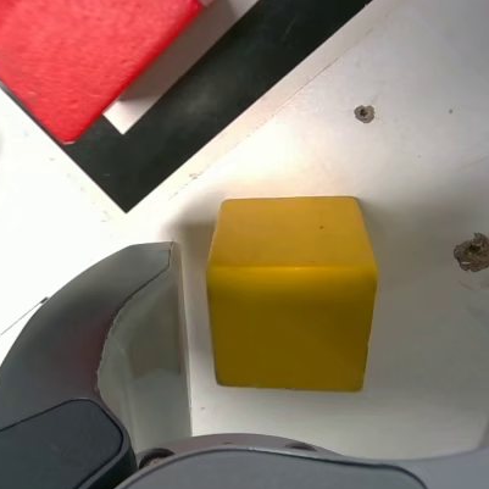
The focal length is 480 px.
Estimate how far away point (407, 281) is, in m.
0.151
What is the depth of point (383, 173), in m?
0.134
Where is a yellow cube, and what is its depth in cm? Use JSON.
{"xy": [293, 262], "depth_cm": 11.3}
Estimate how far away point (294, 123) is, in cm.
13.1
